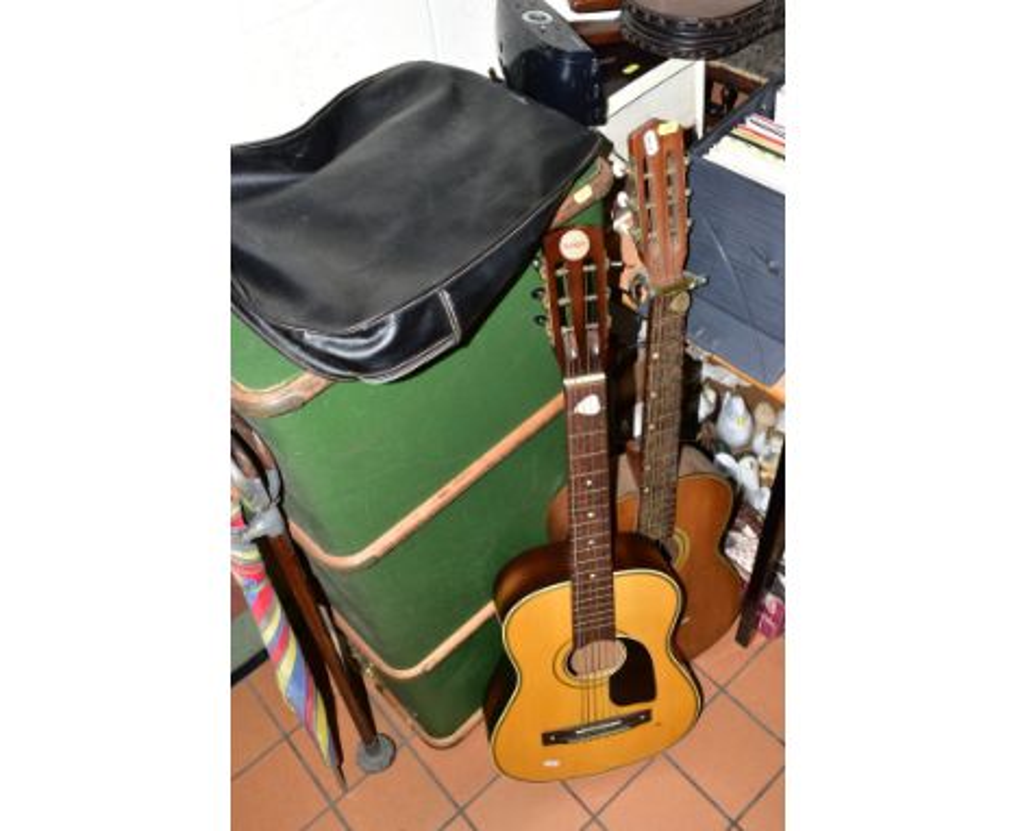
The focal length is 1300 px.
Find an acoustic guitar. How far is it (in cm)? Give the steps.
Pixel: (586, 586)
Endpoints: (581, 229), (590, 773)
Span in pixels = √((590 - 581)² + (773 - 229)²) = 544 px
True span ≈ 90.3 cm
Depth = focal length · true span / span in pixels = 1300 · 90.3 / 544 = 215.8 cm
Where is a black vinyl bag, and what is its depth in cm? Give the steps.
Pixel: (396, 218)
Endpoints: (240, 314), (557, 114)
Span in pixels = √((557 - 240)² + (314 - 114)²) = 375 px
True span ≈ 49.9 cm
Depth = focal length · true span / span in pixels = 1300 · 49.9 / 375 = 173.0 cm
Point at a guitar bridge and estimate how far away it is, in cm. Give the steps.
Pixel: (597, 729)
Endpoints: (542, 742), (649, 716)
Span in pixels = √((649 - 542)² + (742 - 716)²) = 110 px
True span ≈ 19.1 cm
Depth = focal length · true span / span in pixels = 1300 · 19.1 / 110 = 225.7 cm
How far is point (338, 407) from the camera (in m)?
1.752
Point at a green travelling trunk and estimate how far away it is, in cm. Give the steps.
Pixel: (401, 473)
Endpoints: (423, 734), (588, 212)
Span in pixels = √((588 - 423)² + (734 - 212)²) = 547 px
True span ≈ 83.1 cm
Depth = focal length · true span / span in pixels = 1300 · 83.1 / 547 = 197.5 cm
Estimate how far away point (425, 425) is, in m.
1.872
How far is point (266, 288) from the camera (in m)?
1.652
